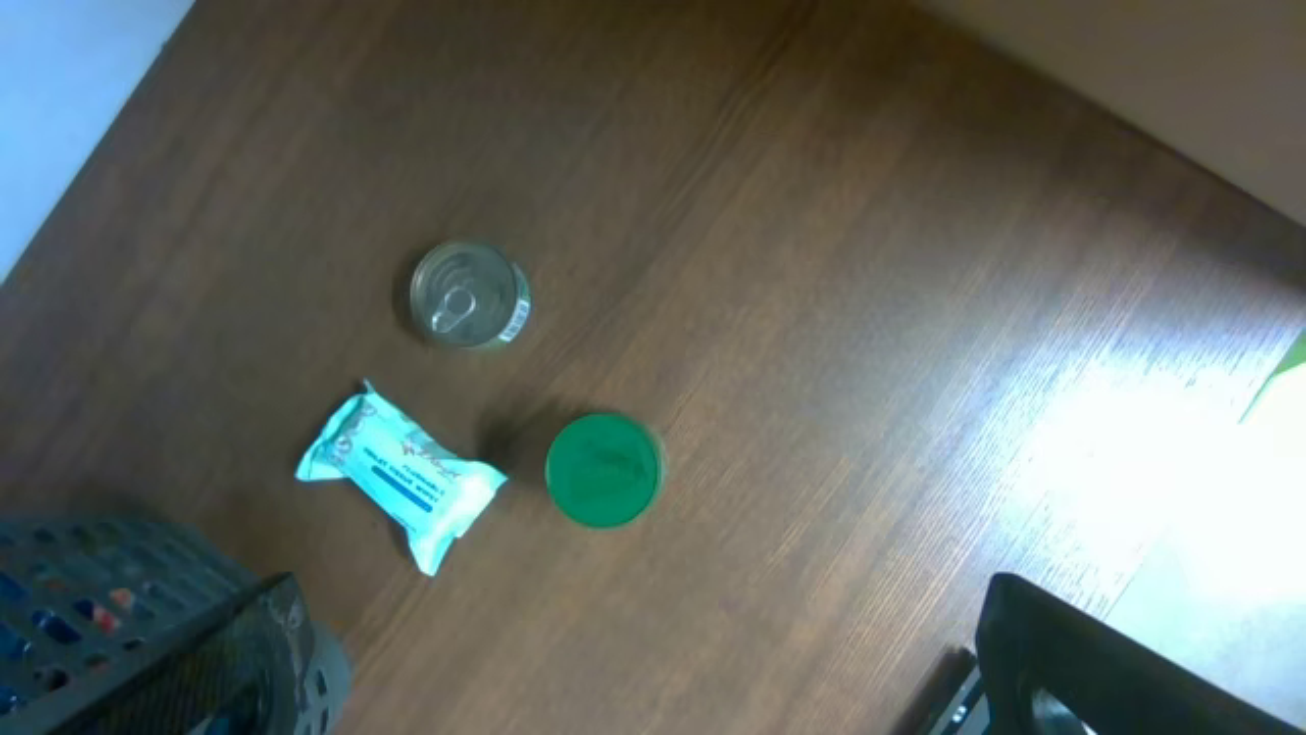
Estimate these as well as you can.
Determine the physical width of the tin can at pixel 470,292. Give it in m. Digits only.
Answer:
0.080
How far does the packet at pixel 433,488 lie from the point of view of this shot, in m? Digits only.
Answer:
0.436
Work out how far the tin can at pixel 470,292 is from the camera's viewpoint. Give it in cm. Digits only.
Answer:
44.7
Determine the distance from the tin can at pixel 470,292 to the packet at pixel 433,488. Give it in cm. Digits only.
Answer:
13.2
